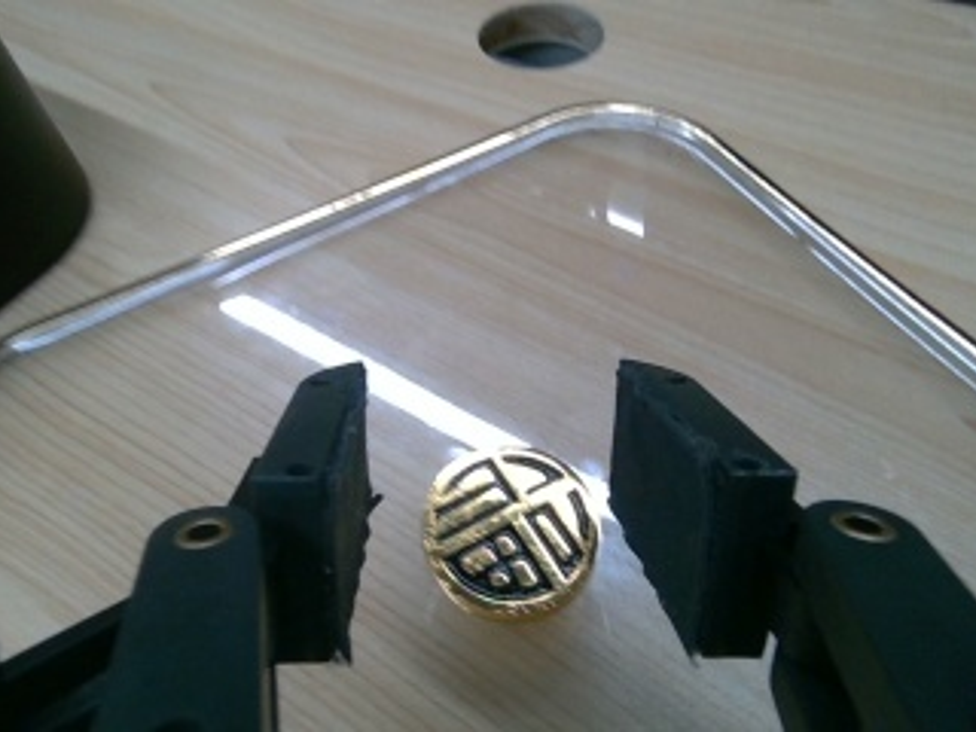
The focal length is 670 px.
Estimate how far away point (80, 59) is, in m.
0.28
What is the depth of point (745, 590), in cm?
7.4
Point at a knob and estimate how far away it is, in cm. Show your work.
Pixel: (510, 529)
Endpoints: (512, 449), (512, 614)
Size in pixels = 614 − 449 = 165 px
Actual size ≈ 3.1 cm
Depth = focal length × actual size / size in pixels = 670 × 3.1 / 165 = 12.6 cm
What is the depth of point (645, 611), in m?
0.14
